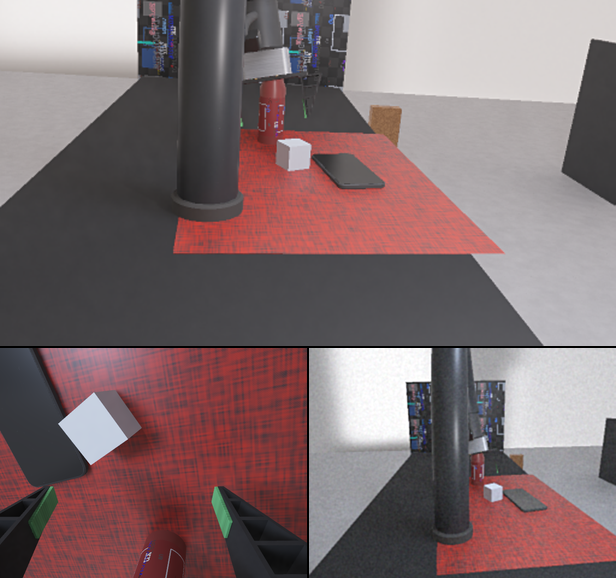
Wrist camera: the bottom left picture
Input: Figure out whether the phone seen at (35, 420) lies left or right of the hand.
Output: left
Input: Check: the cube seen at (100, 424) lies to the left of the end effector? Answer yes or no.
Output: yes
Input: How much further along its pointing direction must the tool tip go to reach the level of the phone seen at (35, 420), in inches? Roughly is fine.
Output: ~3 in
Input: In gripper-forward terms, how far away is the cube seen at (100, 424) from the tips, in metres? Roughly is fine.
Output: ~0.03 m
